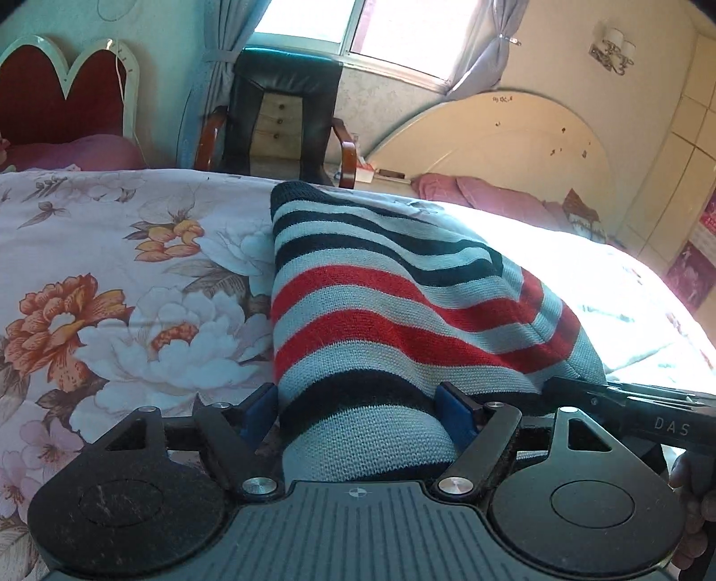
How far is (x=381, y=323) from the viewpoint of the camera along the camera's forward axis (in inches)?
5.97

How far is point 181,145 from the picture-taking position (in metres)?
1.149

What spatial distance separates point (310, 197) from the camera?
245 millimetres

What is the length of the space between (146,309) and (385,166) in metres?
1.547

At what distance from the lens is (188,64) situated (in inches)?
38.96

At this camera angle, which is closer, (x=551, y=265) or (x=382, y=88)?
(x=551, y=265)

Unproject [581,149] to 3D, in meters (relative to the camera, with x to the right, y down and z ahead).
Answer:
(1.379, -1.006, 1.563)

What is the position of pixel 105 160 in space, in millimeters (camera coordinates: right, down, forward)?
(-981, -587, 927)

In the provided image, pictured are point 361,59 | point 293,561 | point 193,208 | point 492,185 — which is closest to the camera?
point 293,561

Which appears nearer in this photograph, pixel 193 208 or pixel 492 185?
pixel 193 208

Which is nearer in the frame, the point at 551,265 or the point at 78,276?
the point at 78,276

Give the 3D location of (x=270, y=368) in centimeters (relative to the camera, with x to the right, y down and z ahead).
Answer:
(-5.0, 3.3, 18.7)

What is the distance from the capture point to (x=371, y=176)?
1400 millimetres

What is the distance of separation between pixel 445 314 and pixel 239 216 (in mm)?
198

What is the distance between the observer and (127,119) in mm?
1029

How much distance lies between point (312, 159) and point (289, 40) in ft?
1.939

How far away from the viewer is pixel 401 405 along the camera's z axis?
0.112 m

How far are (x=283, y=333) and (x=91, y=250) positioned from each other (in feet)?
0.604

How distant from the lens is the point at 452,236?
266 mm

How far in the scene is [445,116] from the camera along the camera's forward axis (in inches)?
54.05

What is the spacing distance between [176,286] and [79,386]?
95 millimetres

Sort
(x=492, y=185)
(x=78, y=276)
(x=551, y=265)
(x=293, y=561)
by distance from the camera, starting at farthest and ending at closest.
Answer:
(x=492, y=185), (x=551, y=265), (x=78, y=276), (x=293, y=561)

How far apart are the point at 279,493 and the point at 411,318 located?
0.123 m
